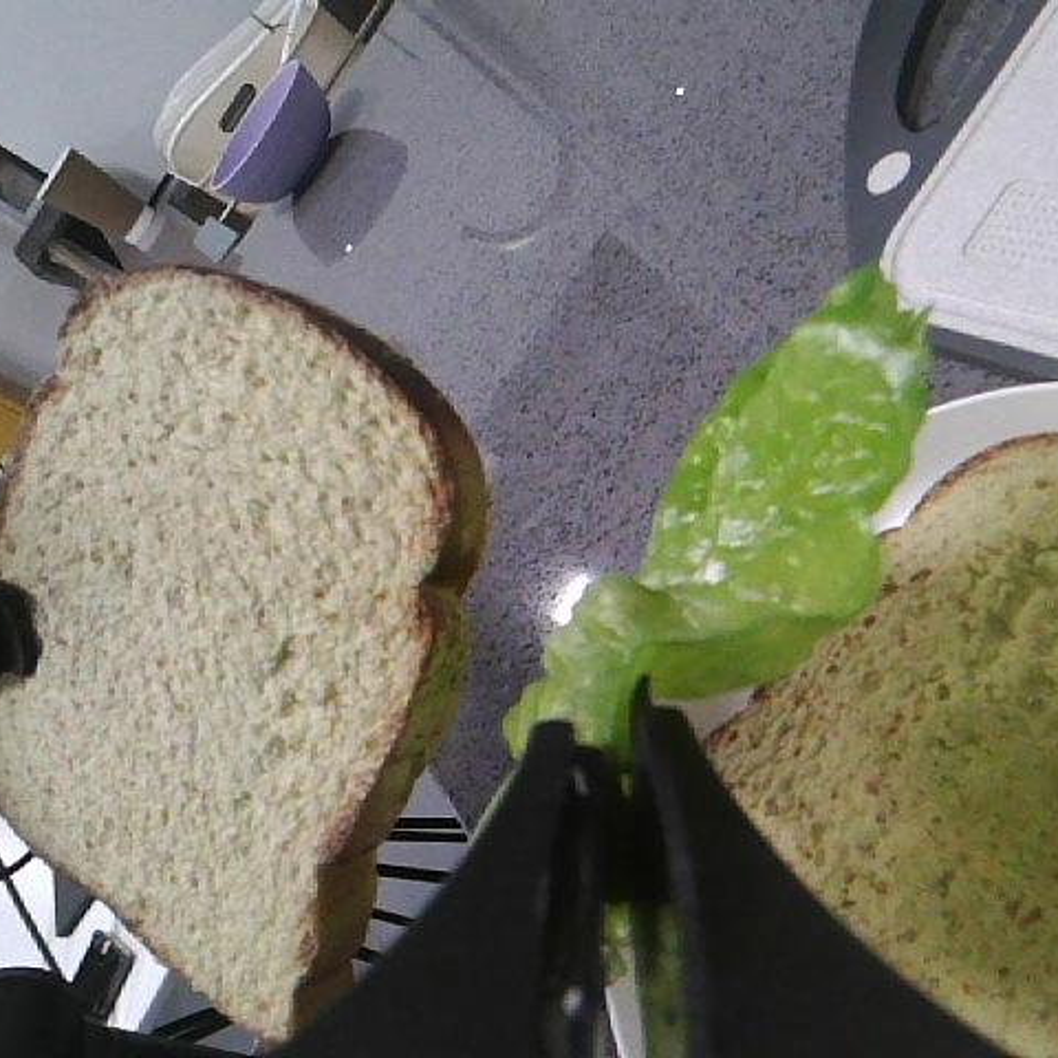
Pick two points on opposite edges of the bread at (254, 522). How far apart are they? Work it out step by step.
Real span ≈ 13.4 cm
Edges: (110, 902), (333, 317)
Apparent span = √((333 - 110)² + (902 - 317)²) = 626 px
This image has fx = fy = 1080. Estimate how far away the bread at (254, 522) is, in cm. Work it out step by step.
Distance from the camera = focal length · real span / apparent span = 1080 · 13.4 / 626 = 23.1 cm
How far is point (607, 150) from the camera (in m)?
0.527
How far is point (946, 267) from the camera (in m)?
0.309
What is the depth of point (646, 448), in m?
0.384
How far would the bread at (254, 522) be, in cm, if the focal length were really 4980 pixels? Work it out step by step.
Distance from the camera = focal length · real span / apparent span = 4980 · 13.4 / 626 = 106.6 cm
